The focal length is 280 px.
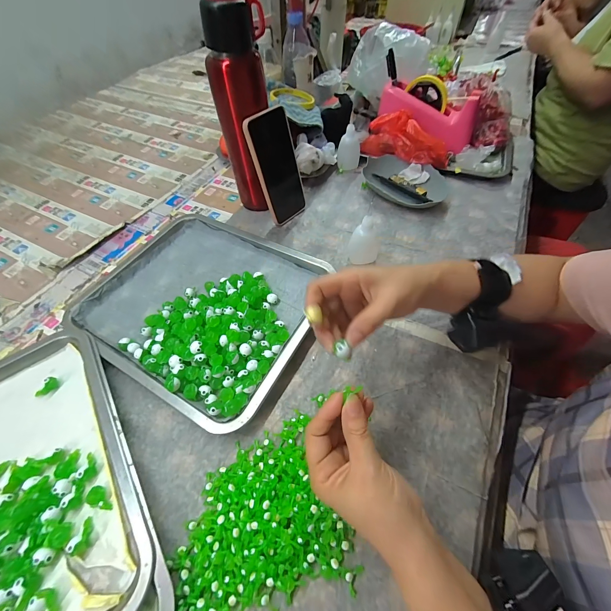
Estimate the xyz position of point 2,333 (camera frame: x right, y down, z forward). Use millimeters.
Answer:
(-421, 39, 386)

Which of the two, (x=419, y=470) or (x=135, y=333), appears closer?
(x=419, y=470)

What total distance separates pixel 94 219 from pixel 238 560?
1.908 feet

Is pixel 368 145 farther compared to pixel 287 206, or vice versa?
pixel 287 206

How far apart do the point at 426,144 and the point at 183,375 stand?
0.555 metres

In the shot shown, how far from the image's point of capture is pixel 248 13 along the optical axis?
1.103 ft

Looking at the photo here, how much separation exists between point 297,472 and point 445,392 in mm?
183

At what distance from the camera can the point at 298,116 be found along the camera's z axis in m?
0.529

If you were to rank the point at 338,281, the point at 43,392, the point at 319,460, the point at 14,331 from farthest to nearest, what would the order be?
the point at 14,331, the point at 43,392, the point at 338,281, the point at 319,460

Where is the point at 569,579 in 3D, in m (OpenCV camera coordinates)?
(0.191, 0.198, 0.201)

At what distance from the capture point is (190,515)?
263 millimetres

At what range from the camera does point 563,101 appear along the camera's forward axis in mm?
759

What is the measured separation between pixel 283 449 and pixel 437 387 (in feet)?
0.608

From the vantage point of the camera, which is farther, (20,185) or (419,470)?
(20,185)

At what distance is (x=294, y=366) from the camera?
34.1 centimetres

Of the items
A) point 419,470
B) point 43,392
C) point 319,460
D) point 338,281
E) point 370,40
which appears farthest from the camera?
point 370,40

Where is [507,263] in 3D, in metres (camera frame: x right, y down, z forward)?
(0.209, -0.044, 0.288)

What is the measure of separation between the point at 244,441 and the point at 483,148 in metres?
0.645

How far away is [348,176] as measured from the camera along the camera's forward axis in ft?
1.864

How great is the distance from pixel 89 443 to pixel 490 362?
459 mm

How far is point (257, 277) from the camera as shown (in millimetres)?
407

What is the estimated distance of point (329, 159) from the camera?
0.547m

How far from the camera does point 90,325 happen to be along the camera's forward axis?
0.381 metres
